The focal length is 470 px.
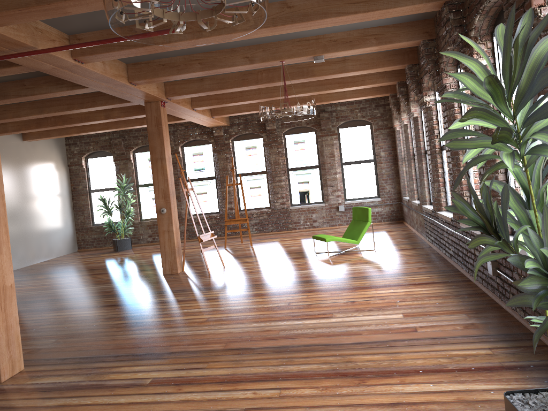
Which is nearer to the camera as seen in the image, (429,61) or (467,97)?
(467,97)

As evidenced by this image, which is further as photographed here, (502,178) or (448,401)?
(502,178)

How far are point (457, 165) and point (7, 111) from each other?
25.9 ft

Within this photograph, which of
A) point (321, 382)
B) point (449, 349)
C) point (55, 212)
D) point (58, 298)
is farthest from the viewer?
point (55, 212)

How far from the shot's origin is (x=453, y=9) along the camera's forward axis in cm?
486

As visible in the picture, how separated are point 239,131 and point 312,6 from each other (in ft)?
26.8

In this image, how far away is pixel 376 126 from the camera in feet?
41.2

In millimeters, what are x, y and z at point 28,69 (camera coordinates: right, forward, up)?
(-2971, 5741, 1377)

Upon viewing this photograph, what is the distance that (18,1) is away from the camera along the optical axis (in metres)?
3.95

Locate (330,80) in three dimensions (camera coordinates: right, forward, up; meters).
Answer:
(1.13, 9.39, 2.04)

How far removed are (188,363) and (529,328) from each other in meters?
2.90

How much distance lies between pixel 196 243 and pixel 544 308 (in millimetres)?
11155

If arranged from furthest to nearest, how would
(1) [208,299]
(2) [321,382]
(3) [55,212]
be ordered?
(3) [55,212], (1) [208,299], (2) [321,382]

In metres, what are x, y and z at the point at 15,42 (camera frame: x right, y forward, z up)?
(-2.51, 4.62, 1.37)

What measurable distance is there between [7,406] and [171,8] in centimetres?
315

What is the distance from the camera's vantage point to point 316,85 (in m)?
9.44

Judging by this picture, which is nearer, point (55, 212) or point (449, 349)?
point (449, 349)

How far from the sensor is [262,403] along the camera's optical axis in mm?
3193

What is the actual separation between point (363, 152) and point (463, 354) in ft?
31.1

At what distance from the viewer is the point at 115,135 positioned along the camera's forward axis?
13.6m

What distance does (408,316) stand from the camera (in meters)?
4.70

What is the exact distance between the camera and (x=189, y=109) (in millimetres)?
9702

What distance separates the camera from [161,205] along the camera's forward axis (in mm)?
8423
